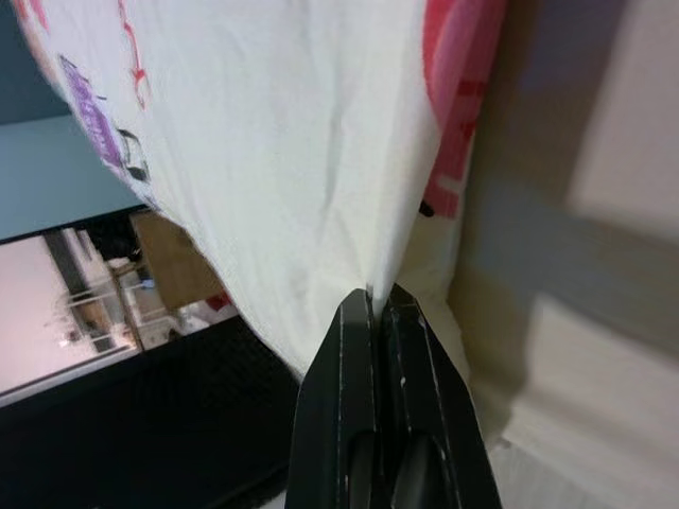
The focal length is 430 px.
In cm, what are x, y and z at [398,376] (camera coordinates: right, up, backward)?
(0.9, -2.1, -7.3)

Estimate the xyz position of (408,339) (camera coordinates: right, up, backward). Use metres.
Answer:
(0.012, -0.016, -0.081)

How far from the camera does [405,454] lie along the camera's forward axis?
0.067 meters

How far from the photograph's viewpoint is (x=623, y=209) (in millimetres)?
82

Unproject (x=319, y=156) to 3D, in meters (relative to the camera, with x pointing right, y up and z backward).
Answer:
(-0.006, 0.026, -0.117)

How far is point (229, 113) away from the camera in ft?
0.497

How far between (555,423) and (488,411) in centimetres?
1.7

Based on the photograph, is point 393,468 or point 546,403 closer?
point 393,468

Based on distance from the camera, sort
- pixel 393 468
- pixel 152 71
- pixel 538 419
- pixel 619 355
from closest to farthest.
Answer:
pixel 393 468 < pixel 619 355 < pixel 538 419 < pixel 152 71

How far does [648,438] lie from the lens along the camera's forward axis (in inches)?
3.74

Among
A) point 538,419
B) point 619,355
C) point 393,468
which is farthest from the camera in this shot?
point 538,419

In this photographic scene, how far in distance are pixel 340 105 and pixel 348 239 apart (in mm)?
33

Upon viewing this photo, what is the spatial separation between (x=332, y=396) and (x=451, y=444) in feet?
0.064

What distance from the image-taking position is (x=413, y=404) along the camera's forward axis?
0.225ft

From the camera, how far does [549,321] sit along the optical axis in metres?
0.101

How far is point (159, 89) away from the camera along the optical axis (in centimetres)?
20.6

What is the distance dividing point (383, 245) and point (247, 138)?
0.077m

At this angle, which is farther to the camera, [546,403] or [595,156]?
[546,403]

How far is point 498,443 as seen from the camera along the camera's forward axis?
4.94 inches

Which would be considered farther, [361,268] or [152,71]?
[152,71]

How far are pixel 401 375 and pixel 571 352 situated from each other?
51mm

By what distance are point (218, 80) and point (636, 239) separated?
5.21 inches

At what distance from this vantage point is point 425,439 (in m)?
0.065
